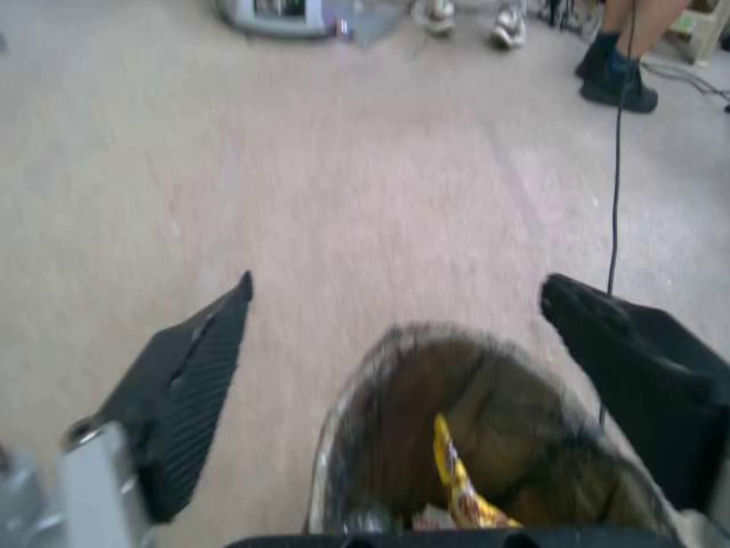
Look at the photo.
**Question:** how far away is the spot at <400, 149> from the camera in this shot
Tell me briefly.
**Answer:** Looks like 94.8 cm.

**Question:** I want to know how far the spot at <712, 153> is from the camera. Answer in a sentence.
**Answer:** It's 112.6 cm away.

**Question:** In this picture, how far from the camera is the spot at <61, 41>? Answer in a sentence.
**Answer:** It's 103.5 cm away.

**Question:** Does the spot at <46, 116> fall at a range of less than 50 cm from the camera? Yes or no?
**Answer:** no

